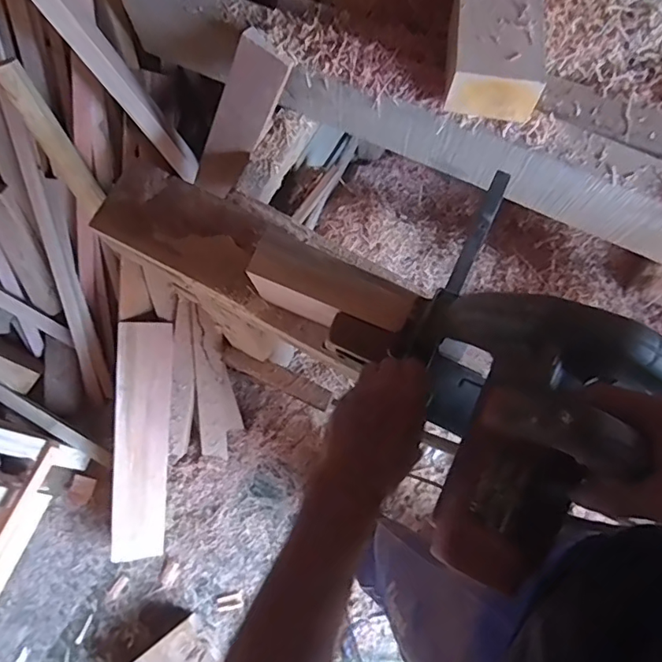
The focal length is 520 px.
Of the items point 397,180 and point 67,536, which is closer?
point 67,536

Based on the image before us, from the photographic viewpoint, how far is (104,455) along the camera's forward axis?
1.181 metres

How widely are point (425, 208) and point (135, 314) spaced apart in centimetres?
80.4

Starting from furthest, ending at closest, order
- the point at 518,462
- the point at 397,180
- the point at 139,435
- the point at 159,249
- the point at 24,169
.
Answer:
the point at 397,180 > the point at 139,435 > the point at 24,169 > the point at 159,249 > the point at 518,462

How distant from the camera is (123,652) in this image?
1.144 metres

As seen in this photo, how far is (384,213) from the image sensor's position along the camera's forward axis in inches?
49.25

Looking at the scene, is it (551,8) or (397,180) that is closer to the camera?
(551,8)

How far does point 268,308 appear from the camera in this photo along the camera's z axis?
2.146 feet

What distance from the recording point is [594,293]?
3.885 feet

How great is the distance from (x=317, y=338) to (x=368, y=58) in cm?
38.9

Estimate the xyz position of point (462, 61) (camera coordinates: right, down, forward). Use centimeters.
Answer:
(16.2, -33.3, 63.8)

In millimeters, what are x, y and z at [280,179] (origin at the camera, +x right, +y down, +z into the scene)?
(-81, -244, 832)

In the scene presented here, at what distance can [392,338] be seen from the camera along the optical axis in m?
0.526

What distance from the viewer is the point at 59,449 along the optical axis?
113.9 centimetres

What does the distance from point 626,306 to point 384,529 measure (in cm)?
83.3

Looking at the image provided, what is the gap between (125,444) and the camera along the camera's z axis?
43.42 inches

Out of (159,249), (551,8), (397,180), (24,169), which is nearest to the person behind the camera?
(159,249)

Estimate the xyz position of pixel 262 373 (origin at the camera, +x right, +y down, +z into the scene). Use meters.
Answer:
(-0.138, 0.087, 1.048)

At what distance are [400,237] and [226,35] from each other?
627 millimetres

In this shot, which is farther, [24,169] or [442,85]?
[24,169]

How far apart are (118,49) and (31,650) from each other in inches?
49.26

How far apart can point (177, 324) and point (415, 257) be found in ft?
1.915

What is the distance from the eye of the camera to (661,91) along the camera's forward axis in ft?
2.325
